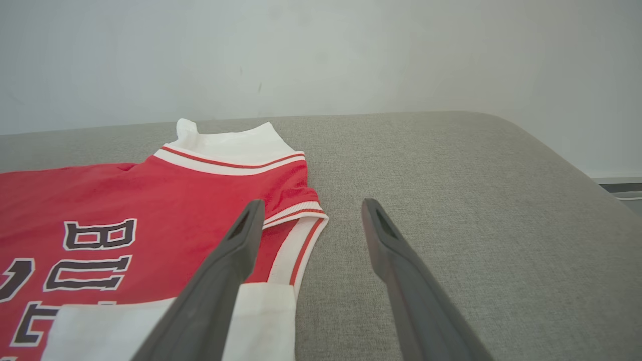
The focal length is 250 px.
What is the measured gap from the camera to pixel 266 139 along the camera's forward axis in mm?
297

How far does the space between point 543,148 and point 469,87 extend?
10.59 inches

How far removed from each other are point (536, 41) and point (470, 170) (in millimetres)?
441

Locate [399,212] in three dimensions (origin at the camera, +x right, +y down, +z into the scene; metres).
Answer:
(0.067, 0.028, 0.202)

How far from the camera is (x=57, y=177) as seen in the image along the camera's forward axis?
239 mm

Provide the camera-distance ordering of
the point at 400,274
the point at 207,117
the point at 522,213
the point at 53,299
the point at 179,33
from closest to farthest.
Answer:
1. the point at 400,274
2. the point at 53,299
3. the point at 522,213
4. the point at 179,33
5. the point at 207,117

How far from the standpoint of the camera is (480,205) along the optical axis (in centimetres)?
21.1

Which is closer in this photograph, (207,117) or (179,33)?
(179,33)

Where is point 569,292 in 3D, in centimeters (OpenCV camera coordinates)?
(16.4, 7.4, 15.0)

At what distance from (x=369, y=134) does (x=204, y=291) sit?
0.933ft

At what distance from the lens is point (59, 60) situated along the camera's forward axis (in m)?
0.464

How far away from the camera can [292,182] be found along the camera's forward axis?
0.713 feet

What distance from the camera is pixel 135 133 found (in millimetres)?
345

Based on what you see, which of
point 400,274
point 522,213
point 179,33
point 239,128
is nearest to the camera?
point 400,274

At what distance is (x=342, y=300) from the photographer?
149mm

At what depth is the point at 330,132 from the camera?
32.3 centimetres

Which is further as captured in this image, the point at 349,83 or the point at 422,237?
the point at 349,83

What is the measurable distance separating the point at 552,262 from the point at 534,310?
0.048 m

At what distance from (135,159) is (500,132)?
47.1cm

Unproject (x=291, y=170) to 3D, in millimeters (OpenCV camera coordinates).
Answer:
(-25, -8, 225)

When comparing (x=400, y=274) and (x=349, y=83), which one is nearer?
(x=400, y=274)

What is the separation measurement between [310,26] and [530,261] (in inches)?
18.52

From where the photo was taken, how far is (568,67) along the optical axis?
0.495 meters
